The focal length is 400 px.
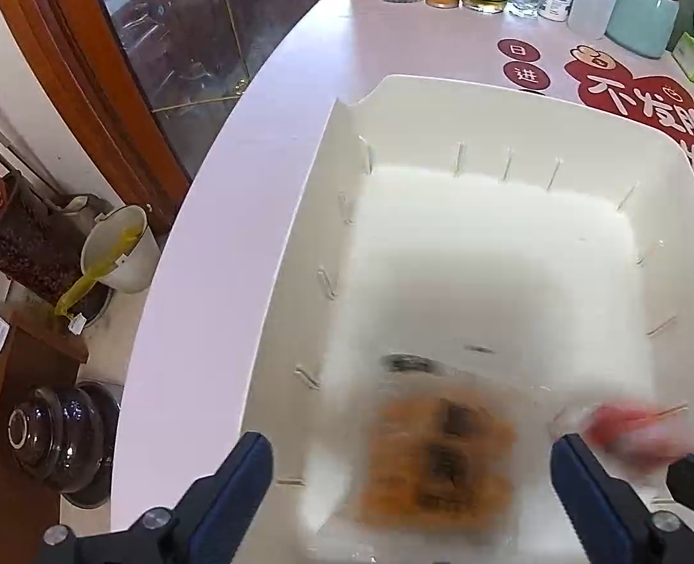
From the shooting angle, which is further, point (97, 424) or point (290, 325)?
point (97, 424)

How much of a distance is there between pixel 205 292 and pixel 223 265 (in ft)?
0.079

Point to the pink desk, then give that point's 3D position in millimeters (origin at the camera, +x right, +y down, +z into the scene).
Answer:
(281,91), at (-75, -204, 387)

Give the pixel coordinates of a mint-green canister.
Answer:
(644,14)

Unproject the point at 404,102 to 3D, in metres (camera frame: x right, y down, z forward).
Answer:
(0.035, -0.125, 0.251)

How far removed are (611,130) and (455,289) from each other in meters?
0.163

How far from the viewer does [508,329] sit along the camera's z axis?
0.234 metres

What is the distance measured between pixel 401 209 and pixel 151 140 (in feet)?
3.174

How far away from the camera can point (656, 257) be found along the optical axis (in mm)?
221

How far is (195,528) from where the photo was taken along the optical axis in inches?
2.66

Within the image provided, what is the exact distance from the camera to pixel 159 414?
23.6 centimetres

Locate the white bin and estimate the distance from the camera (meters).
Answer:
(693, 200), 0.180 meters

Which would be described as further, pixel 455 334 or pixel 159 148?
pixel 159 148

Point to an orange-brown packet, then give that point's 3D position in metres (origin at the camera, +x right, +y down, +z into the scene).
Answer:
(442,464), at (0.042, 0.083, 0.163)

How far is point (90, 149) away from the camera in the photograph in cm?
91.2

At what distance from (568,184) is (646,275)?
0.094 metres

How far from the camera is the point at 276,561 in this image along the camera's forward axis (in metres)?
0.159

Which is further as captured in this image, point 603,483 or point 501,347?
point 501,347

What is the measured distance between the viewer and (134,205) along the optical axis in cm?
111.9

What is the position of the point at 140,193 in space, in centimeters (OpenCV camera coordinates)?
(-64.7, -28.8, 109.4)

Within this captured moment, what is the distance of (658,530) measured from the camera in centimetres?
5.0
